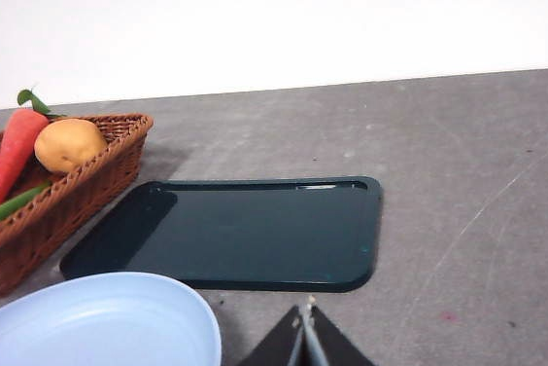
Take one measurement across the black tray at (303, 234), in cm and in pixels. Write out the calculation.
Actual size ≈ 26.8 cm
Edges: (88, 234), (377, 234)
Apparent size = 377 - 88 = 289 px
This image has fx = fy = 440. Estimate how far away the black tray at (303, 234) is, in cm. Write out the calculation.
Depth = focal length * actual size / apparent size = 440 * 26.8 / 289 = 40.8 cm
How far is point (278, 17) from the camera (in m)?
0.688
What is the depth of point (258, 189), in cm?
45.5
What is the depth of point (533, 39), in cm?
64.3
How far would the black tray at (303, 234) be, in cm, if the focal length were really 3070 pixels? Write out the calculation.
Depth = focal length * actual size / apparent size = 3070 * 26.8 / 289 = 284.7 cm
